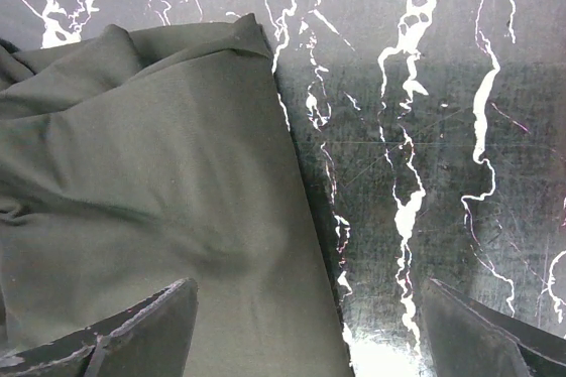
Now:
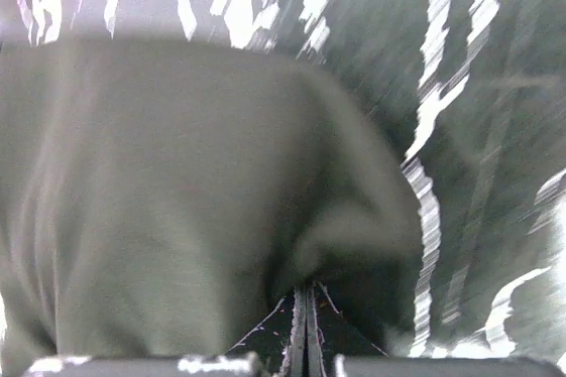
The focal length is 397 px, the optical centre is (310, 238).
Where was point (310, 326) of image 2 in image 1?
on the gripper
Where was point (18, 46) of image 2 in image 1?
out of view
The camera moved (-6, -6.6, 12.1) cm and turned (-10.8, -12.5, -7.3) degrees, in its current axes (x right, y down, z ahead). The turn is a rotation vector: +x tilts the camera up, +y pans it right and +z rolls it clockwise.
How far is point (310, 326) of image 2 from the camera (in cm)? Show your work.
In image 1: it moves with the camera, so can't triangulate
Depth by eye ≈ 9.9 cm
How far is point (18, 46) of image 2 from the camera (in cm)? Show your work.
In image 1: out of view, so can't triangulate
Depth by eye ≈ 18.4 cm
